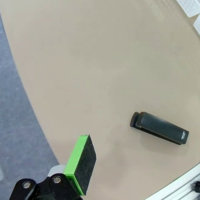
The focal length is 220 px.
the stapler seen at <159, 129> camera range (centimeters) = 41.1
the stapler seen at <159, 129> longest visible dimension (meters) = 0.124
